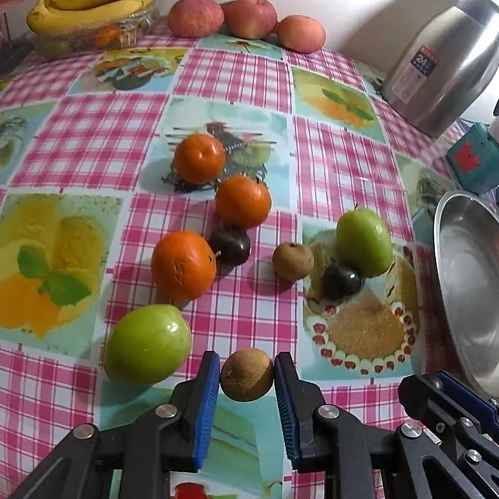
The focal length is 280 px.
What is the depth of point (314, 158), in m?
0.220
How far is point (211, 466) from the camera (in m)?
0.136
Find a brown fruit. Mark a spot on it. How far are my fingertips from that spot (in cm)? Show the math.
Where the fingertips would meet: pixel (243, 358), depth ≈ 13.1 cm
Brown fruit: pixel (246, 374), depth ≈ 11.0 cm
Ahead = object depth - fingertip depth = 11.0 - 13.1 = -2.1 cm
Right of the fingertips ≈ 0.1 cm
Down from the fingertips ≈ 0.1 cm
Distance = sqrt(ahead^2 + right^2 + down^2) = sqrt((-2.1)^2 + 0.1^2 + 0.1^2) = 2.1 cm
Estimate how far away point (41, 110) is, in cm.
18.3
